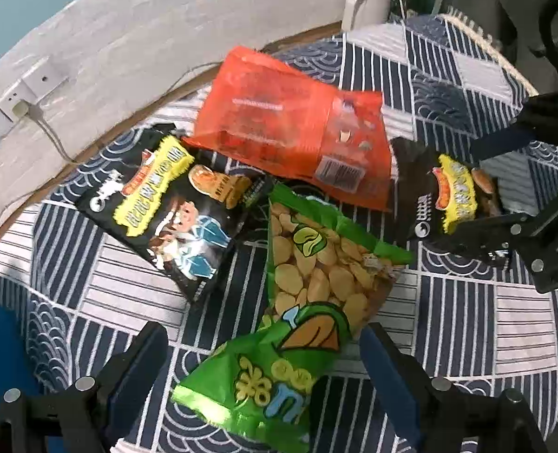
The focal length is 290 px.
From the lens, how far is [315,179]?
0.189 m

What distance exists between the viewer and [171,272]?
0.506 ft

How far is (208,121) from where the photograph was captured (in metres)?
0.187

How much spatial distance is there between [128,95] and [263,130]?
0.635m

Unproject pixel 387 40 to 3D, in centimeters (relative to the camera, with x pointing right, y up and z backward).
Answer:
(12.2, 20.8, -25.1)

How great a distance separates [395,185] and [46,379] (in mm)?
313

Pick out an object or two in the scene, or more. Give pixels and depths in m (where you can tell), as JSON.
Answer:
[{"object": "desk", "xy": [520, 330]}, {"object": "green bag", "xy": [301, 306]}, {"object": "big orange bag", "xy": [292, 130], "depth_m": 0.183}, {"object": "white cup", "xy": [366, 4]}, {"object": "bigger black bag", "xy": [171, 209], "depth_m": 0.155}]

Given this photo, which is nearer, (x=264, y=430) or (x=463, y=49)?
(x=264, y=430)

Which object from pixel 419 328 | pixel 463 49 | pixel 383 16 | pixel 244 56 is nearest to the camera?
pixel 419 328

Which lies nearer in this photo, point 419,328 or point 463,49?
point 419,328

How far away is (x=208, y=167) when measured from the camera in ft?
0.575

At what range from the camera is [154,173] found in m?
0.158

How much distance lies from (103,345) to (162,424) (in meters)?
0.062

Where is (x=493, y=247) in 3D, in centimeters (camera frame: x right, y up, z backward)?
(12.6, -0.9, -13.2)

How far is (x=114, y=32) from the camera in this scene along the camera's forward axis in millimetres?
445

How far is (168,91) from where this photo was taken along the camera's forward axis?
0.687 m

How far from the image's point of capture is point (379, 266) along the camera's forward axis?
132 mm

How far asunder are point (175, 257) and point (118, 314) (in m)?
0.057
